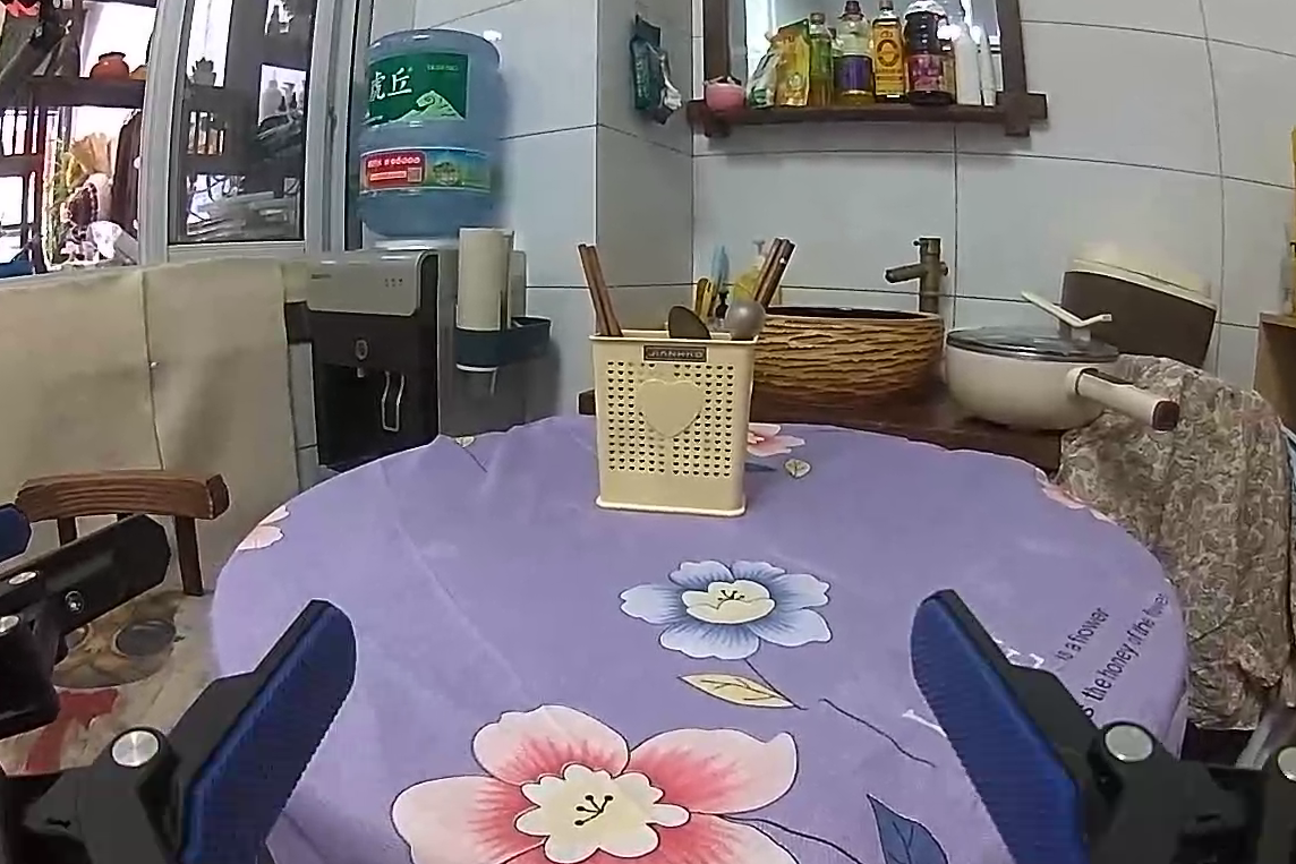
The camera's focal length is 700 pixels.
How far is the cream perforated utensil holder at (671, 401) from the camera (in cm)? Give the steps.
Physical span ≈ 13.1 cm
Edge pixels: (595, 416), (747, 427)
Apparent span = √((747 − 595)² + (427 − 416)²) = 152 px
Depth = focal length × physical span / apparent span = 700 × 13.1 / 152 = 60.3 cm
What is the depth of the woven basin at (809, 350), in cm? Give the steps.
Physical span ≈ 14.1 cm
Edge pixels: (847, 399), (851, 308)
Apparent span = √((851 − 847)² + (399 − 308)²) = 91 px
Depth = focal length × physical span / apparent span = 700 × 14.1 / 91 = 108.5 cm
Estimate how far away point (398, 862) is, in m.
0.217
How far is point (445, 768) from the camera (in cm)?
27.0
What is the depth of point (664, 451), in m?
0.601
